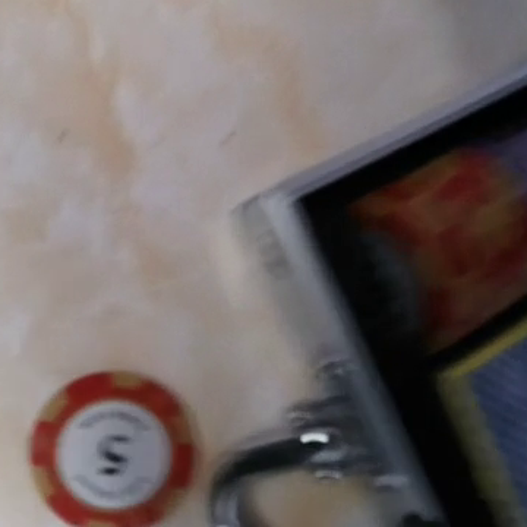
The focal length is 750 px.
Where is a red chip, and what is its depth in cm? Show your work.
Location: (113, 453)
Edge pixels: (31, 449), (193, 449)
Apparent size = 193 - 31 = 162 px
Real size ≈ 3.9 cm
Distance from the camera = focal length × real size / apparent size = 750 × 3.9 / 162 = 18.1 cm
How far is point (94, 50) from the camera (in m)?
0.192
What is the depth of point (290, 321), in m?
0.186
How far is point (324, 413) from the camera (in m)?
0.155
